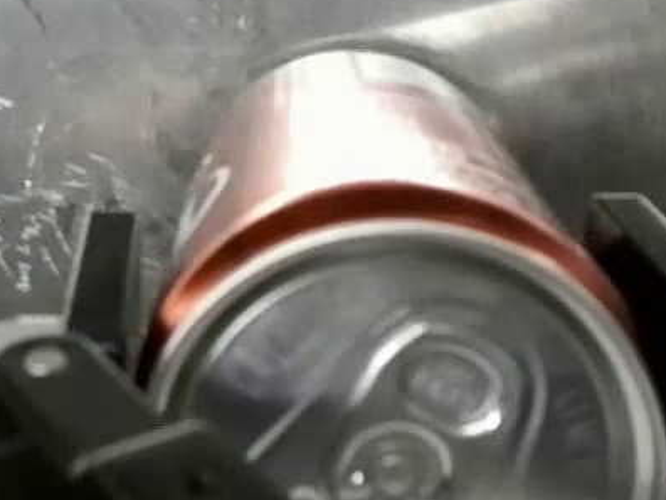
Input: How far apart, point to point, are the can seen at column 421, row 386 and pixel column 323, row 356 in meters? Number only.
Output: 0.011
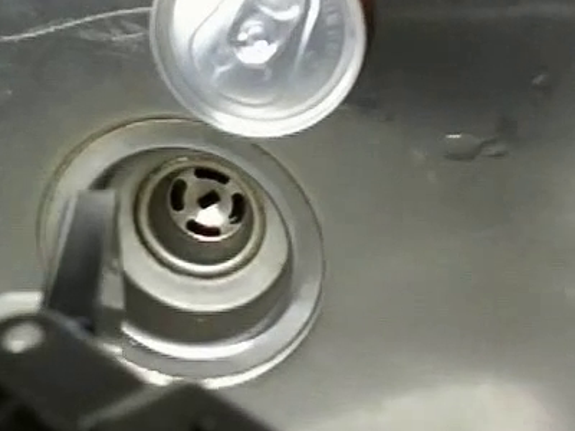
Input: How far apart, point to point, are pixel column 10, row 367 and pixel column 65, row 309 in meters? Number only.
Output: 0.016
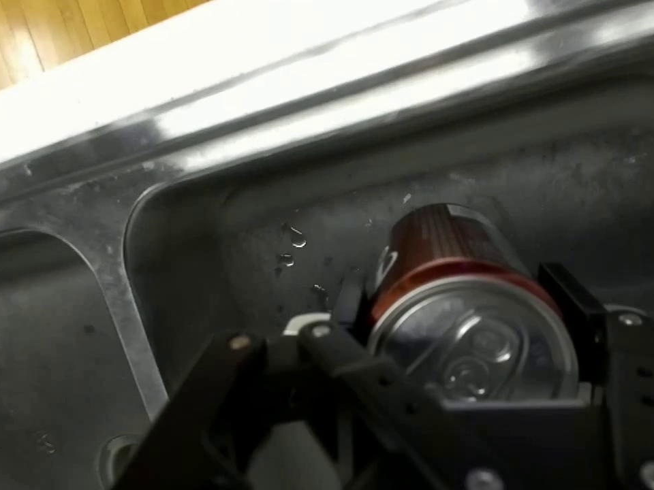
Input: How far apart, point to point, are the can seen at column 445, row 238 and pixel column 372, row 359 in meters? Number only.
Output: 0.056
